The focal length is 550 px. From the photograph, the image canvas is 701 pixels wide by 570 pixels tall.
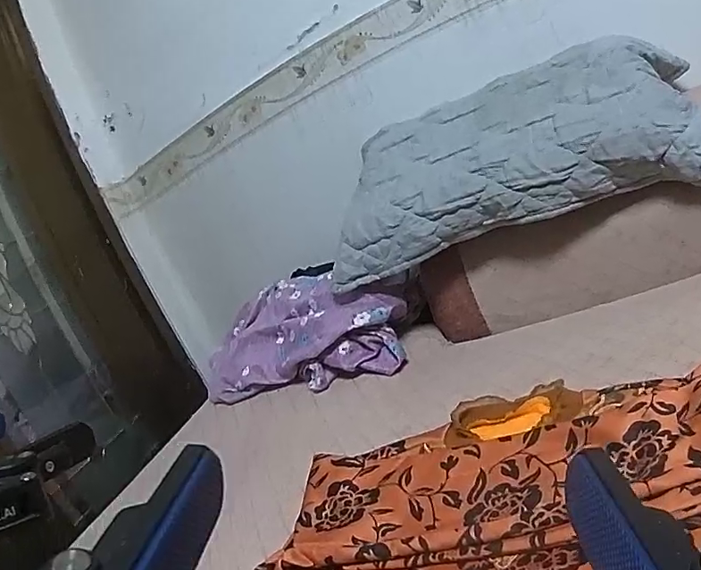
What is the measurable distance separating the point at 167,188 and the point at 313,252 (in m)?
0.489

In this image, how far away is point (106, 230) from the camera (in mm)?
1461

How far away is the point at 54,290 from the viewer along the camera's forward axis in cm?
129.6

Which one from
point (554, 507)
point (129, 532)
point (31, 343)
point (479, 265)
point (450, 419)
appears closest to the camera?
point (129, 532)

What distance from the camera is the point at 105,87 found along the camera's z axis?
1.430 meters

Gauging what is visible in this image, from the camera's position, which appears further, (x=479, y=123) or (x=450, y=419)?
(x=479, y=123)

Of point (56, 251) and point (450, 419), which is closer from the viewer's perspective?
point (450, 419)

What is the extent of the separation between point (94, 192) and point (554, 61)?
124.5cm

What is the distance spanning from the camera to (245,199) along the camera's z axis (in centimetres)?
137.8

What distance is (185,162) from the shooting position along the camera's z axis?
4.652ft

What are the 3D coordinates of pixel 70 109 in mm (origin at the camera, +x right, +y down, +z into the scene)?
(-833, -521, 1426)

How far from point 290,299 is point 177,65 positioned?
2.271 ft

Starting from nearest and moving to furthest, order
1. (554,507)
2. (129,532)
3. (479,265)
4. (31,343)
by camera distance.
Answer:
(129,532)
(554,507)
(479,265)
(31,343)

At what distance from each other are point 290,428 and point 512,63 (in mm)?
794

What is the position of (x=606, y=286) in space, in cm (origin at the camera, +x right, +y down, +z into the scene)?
(38.2, 0.0, 76.1)

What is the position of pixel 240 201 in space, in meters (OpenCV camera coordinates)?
(-0.282, -0.214, 1.384)

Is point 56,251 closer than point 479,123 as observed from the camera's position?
No

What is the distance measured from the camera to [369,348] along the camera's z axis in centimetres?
88.2

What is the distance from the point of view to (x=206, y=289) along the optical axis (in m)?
1.549

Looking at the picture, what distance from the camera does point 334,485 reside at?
1.892 feet

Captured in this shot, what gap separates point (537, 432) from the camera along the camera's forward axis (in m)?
0.501

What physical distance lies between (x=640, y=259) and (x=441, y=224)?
304 millimetres

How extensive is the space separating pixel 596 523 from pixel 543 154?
70.8 cm
